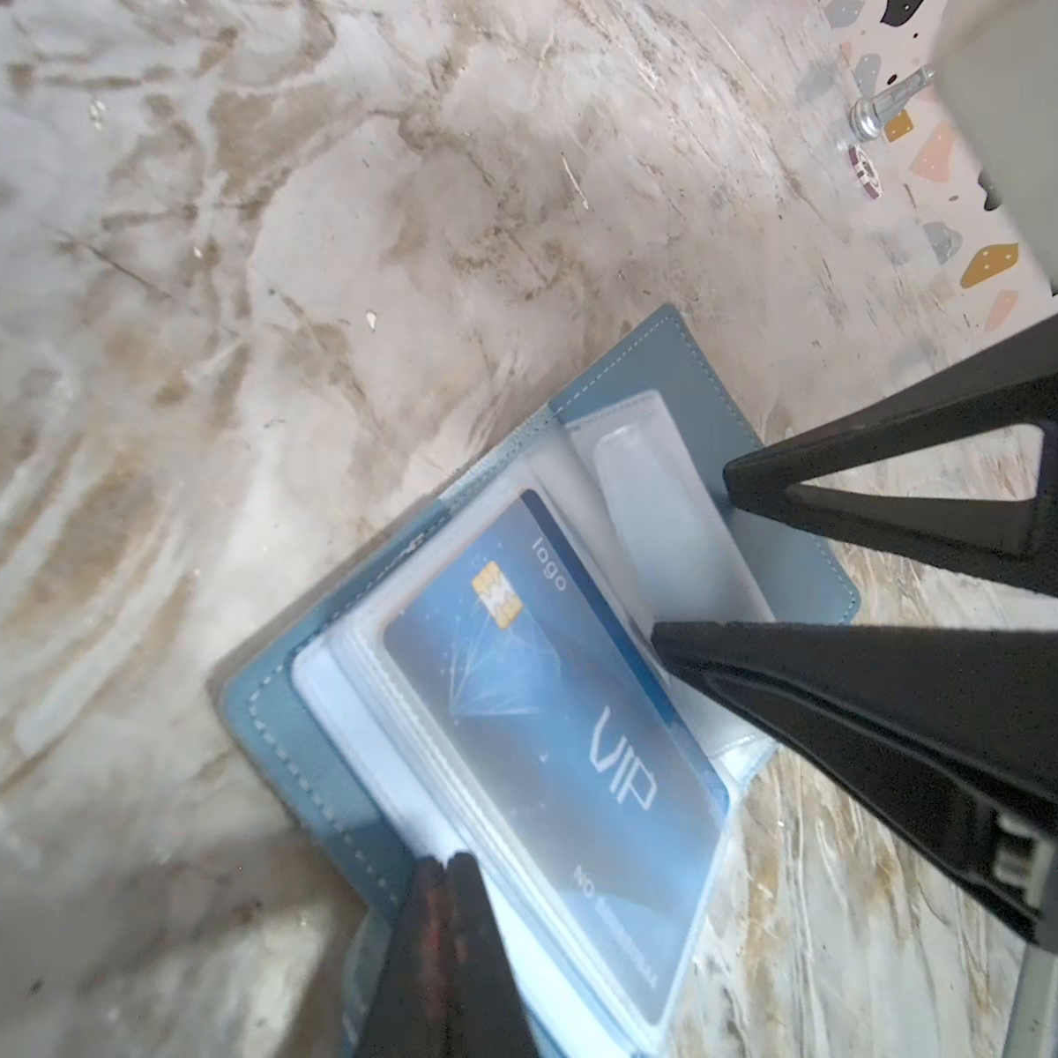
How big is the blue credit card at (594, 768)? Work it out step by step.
True size: about 8.3 cm
Endpoints: (453, 560), (697, 919)
Size in the image = sqrt((697 - 453)^2 + (919 - 560)^2) = 434 px
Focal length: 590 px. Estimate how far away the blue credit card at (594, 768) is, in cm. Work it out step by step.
Distance = focal length * true size / size in the image = 590 * 8.3 / 434 = 11.3 cm
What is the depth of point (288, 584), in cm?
10.1
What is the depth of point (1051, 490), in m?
0.11
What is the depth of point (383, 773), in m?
0.09
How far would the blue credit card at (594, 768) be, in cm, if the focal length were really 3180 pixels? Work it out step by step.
Distance = focal length * true size / size in the image = 3180 * 8.3 / 434 = 60.8 cm
